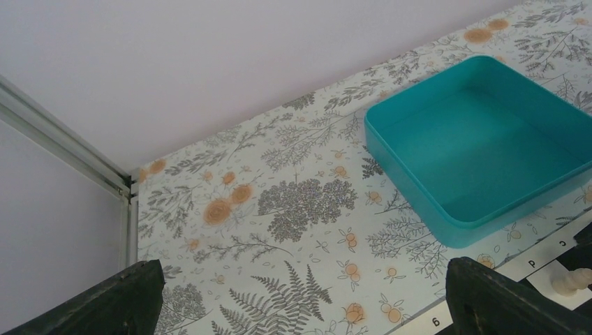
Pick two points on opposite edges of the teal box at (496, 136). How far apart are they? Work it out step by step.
Actual size ≈ 19.5 cm
Edges: (398, 187), (564, 101)
Size in the image = √((564 - 398)² + (187 - 101)²) = 187 px
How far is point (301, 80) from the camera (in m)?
0.51
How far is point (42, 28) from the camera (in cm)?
34.4
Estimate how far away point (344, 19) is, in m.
0.46
